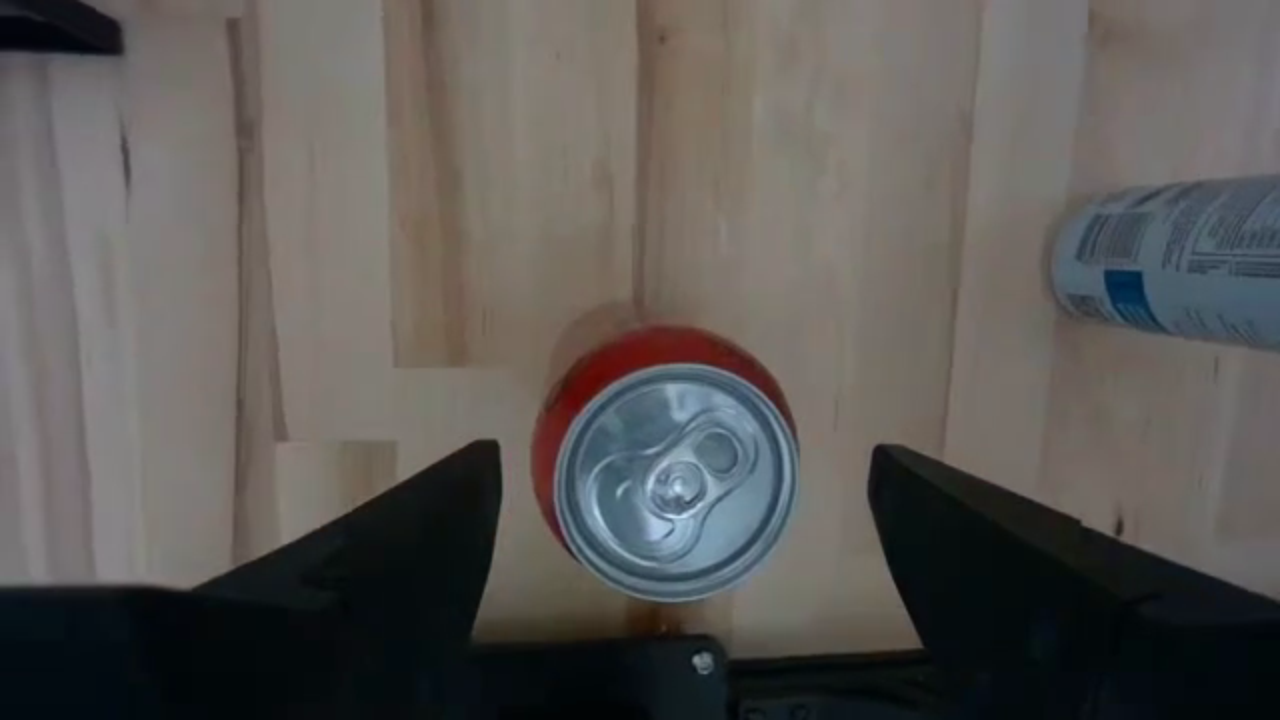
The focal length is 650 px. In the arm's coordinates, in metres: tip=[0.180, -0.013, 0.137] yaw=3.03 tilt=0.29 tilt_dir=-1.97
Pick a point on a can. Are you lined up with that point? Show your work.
Can: at (665, 433)
Spot straight below the gripper: (680, 445)
Error right in the image ≈ -0.003 m
Error up in the image ≈ 0.003 m
Image right, in the arm's axes = (cos(yaw), sin(yaw)) = (cos(3.03), sin(3.03)) = (-0.994, 0.111)
Image up, in the arm's axes = (-sin(yaw), cos(yaw)) = (-0.111, -0.994)
Move = error right * image right + error up * image up = -0.003 * (-0.994, 0.111) + 0.003 * (-0.111, -0.994) = (0.003, -0.003) m
New position = tip + move = (0.180, -0.013) + (0.003, -0.003) = (0.183, -0.016) m
Distance to move = sqrt(0.003^2 + (-0.003)^2) = 0.004 m
Lined up (within 0.02 m)? 0.004 < 0.02, so yes
